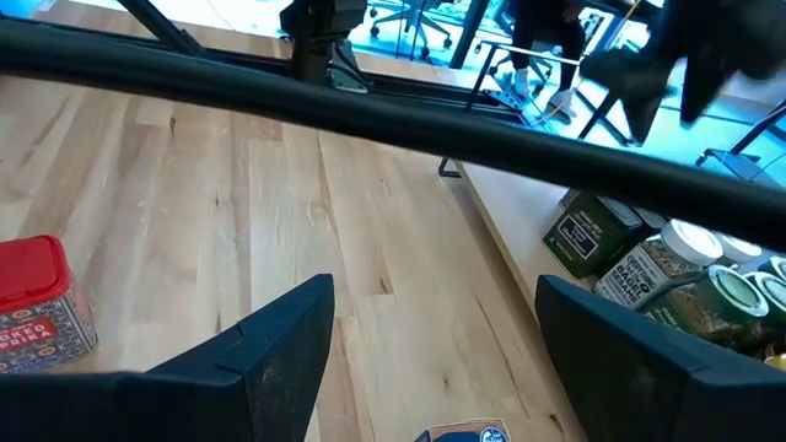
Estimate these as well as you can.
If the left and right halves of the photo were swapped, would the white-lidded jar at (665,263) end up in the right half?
No.
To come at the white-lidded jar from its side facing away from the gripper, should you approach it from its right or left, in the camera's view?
Right.
